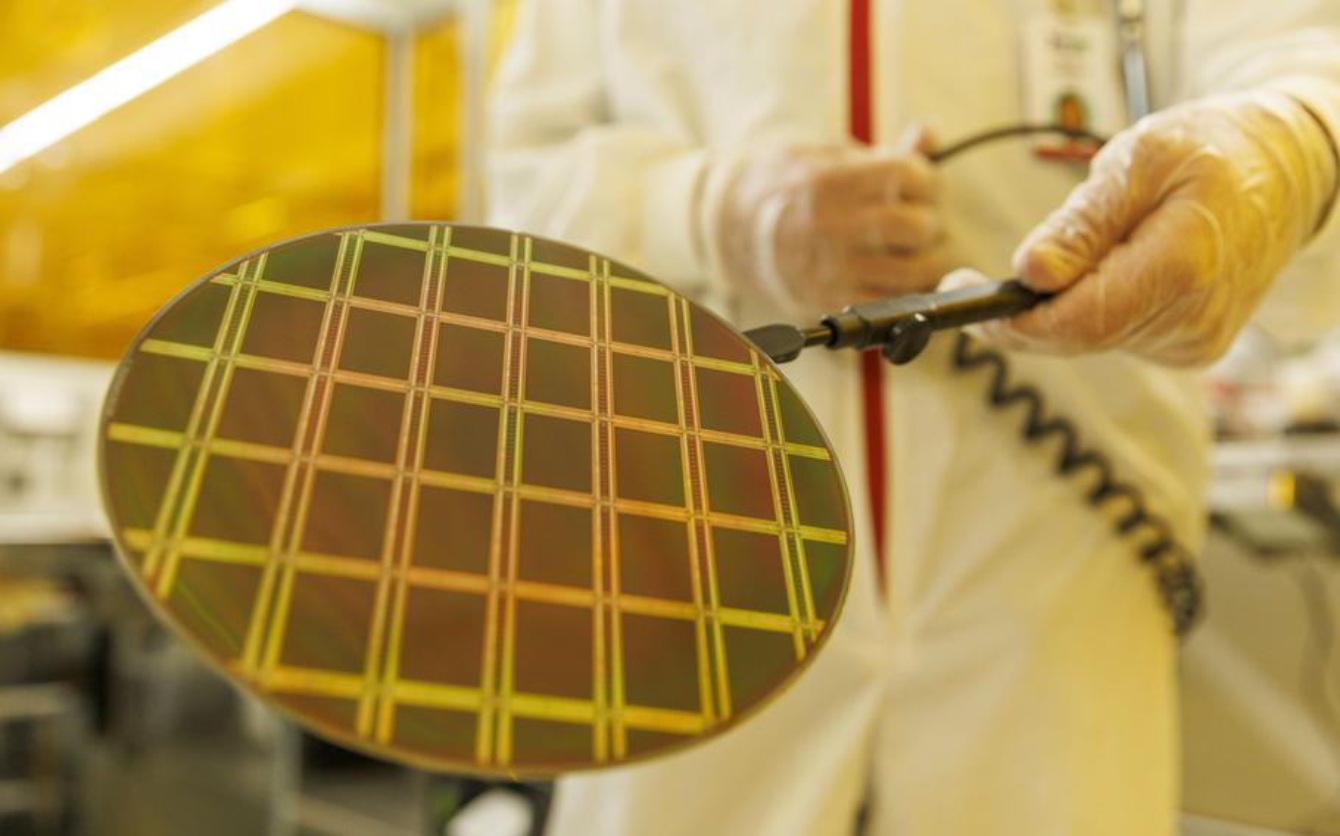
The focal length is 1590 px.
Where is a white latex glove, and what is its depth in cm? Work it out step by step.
Position in the image: (832, 222)
Opposite edges: (717, 237), (935, 211)
Size in the image = √((935 - 717)² + (237 - 211)²) = 220 px
True size ≈ 9.5 cm
Depth = focal length · true size / size in the image = 1590 · 9.5 / 220 = 68.7 cm
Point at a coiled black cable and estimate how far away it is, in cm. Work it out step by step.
Position in the image: (1072, 448)
Opposite edges: (940, 152), (1178, 633)
Size in the image = √((1178 - 940)² + (633 - 152)²) = 537 px
True size ≈ 25.2 cm
Depth = focal length · true size / size in the image = 1590 · 25.2 / 537 = 74.6 cm
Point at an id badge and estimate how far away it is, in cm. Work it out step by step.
Position in the image: (1072, 81)
Opposite edges: (1066, 15), (1078, 159)
Size in the image = √((1078 - 1066)² + (159 - 15)²) = 144 px
True size ≈ 6.8 cm
Depth = focal length · true size / size in the image = 1590 · 6.8 / 144 = 75.1 cm
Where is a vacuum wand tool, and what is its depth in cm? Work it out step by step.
Position in the image: (898, 321)
Opposite edges: (760, 348), (1046, 295)
Size in the image = √((1046 - 760)² + (348 - 295)²) = 291 px
True size ≈ 9.3 cm
Depth = focal length · true size / size in the image = 1590 · 9.3 / 291 = 50.8 cm
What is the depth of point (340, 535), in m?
0.410
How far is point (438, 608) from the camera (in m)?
0.407
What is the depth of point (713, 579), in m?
0.431
